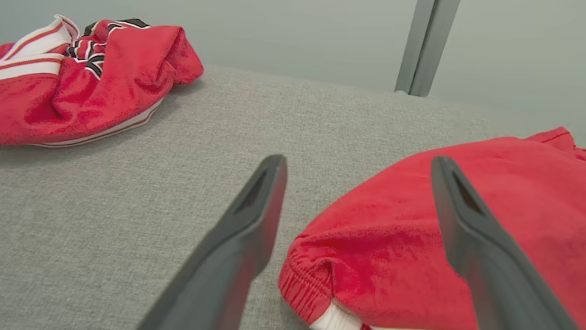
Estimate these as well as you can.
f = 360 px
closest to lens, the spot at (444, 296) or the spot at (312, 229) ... spot at (444, 296)
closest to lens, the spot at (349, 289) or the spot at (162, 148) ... spot at (349, 289)
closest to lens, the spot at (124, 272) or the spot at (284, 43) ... spot at (124, 272)
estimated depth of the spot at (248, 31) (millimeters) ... 678
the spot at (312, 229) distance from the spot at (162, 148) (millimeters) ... 151
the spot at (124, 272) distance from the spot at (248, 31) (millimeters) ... 561
